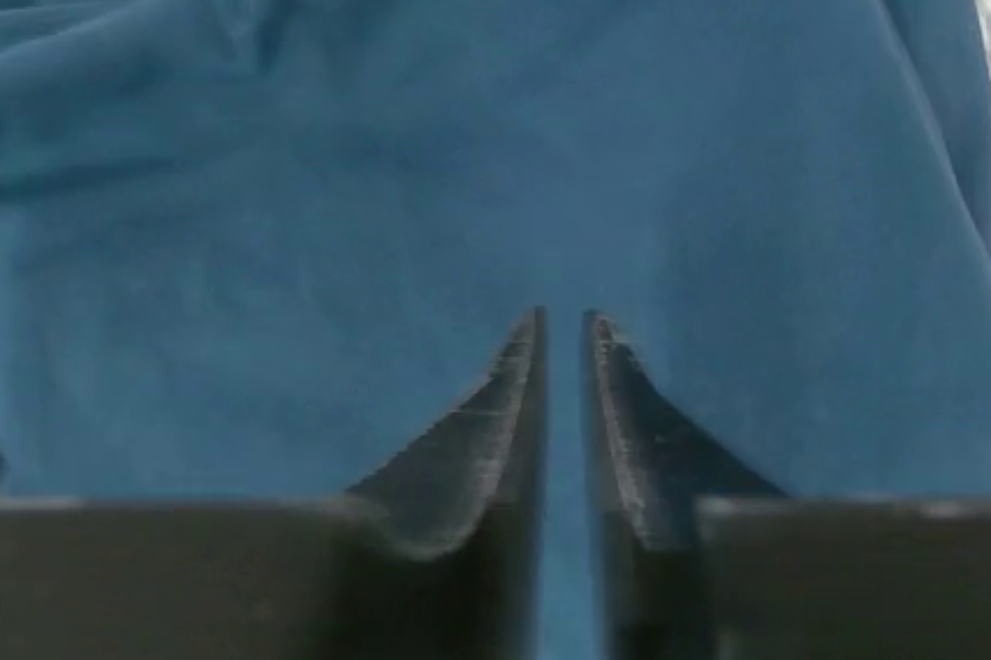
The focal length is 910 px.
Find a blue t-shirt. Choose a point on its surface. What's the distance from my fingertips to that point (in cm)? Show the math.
Where the fingertips would meet: pixel (565, 339), depth: about 14.9 cm
Blue t-shirt: pixel (619, 42), depth: about 21.2 cm
Forward = object depth - fingertip depth = 21.2 - 14.9 = 6.3 cm
Right of the fingertips: about 1.2 cm
Down from the fingertips: about -6.1 cm
Total distance = sqrt(forward^2 + right^2 + down^2) = sqrt(6.3^2 + 1.2^2 + (-6.1)^2) = 8.9 cm
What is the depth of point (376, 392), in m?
0.218
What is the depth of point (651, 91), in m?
0.209
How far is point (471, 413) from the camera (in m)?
0.102
